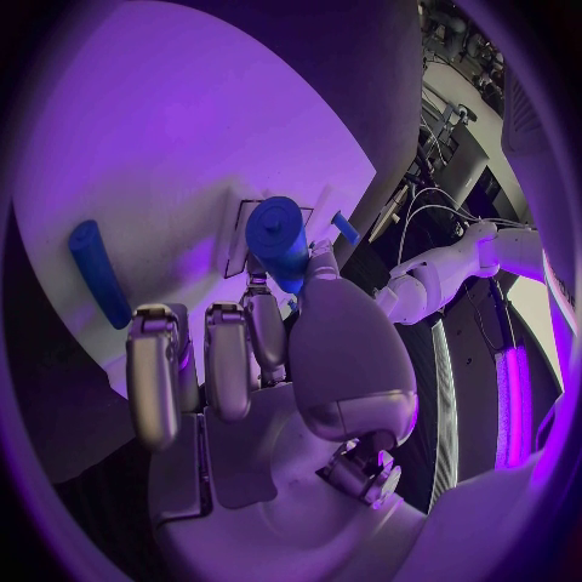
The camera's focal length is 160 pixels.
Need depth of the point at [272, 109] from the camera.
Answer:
approx. 6.9 centimetres
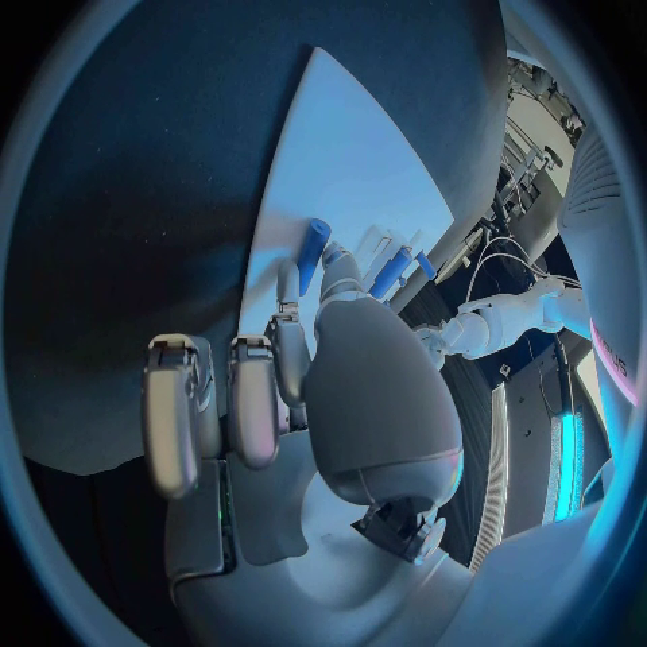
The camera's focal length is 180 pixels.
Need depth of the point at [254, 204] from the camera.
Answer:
approx. 8.5 centimetres
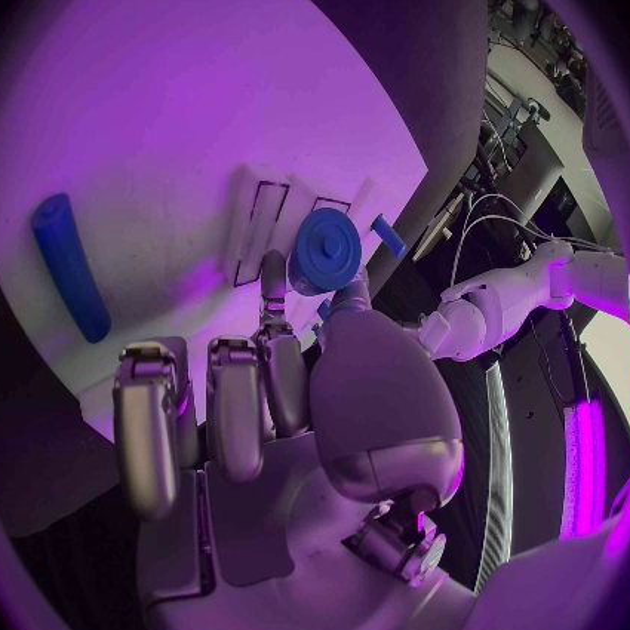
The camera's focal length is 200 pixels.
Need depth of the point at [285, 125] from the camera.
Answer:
approx. 7.6 centimetres
